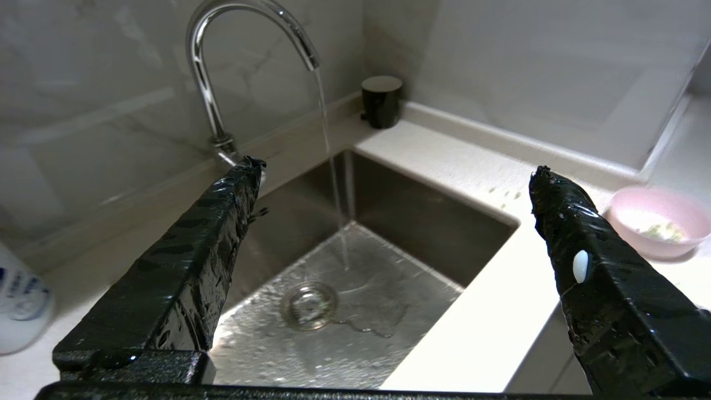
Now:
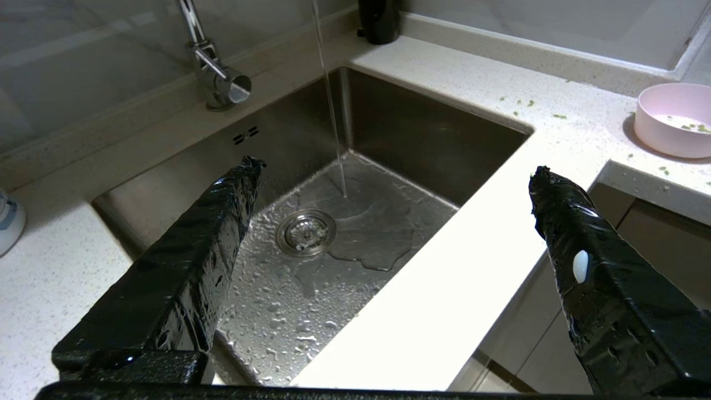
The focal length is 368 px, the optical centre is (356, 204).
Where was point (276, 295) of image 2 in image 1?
[279, 371]
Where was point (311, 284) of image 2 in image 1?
[313, 359]
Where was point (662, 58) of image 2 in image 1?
[631, 156]
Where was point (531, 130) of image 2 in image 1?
[517, 223]
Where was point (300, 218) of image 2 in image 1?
[304, 289]
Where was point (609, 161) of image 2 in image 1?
hidden
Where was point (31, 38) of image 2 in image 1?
[78, 142]
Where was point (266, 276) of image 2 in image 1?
[271, 350]
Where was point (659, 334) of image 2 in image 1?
on the gripper
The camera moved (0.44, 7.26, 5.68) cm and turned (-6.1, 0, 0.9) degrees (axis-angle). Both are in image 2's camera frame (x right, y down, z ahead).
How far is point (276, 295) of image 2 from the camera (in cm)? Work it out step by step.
In image 1: (279, 371)
Lens distortion: small
Corrected for the turn = (279, 371) rotated by (6.1, 0, -0.9) degrees = (284, 327)
Disparity in y = 327 - 295 = 32 px
Pixels from centre = 327 - 204 = 123 px
Depth = (focal length · move down - pixels from centre · move ahead) / disparity = (368 · 7.26 - 123 · 5.68) / 32 = (2671.68 - 698.64) / 32 = 1973.04 / 32 = 61.7 cm
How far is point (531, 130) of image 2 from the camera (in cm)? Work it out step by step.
In image 1: (517, 223)
Lens distortion: small
Corrected for the turn = (517, 223) rotated by (6.1, 0, -0.9) degrees = (517, 181)
Disparity in y = 181 - 130 = 51 px
Pixels from centre = 181 - 204 = -23 px
Depth = (focal length · move down - pixels from centre · move ahead) / disparity = (368 · 7.26 - (-23) · 5.68) / 51 = (2671.68 - (-130.64)) / 51 = 2802.32 / 51 = 54.9 cm
